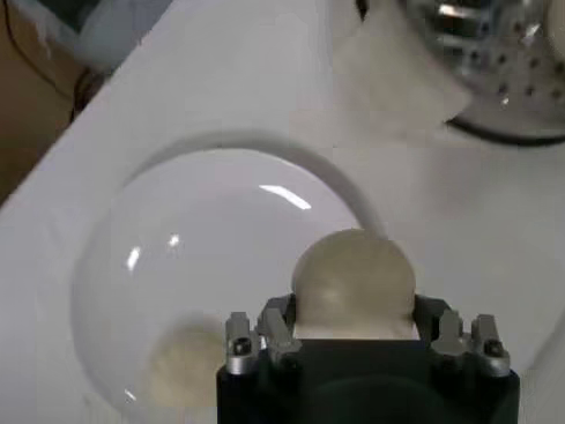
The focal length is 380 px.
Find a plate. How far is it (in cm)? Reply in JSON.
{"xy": [206, 232], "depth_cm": 41.2}
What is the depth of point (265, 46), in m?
0.415
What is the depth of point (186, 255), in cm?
41.1
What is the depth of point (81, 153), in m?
0.392
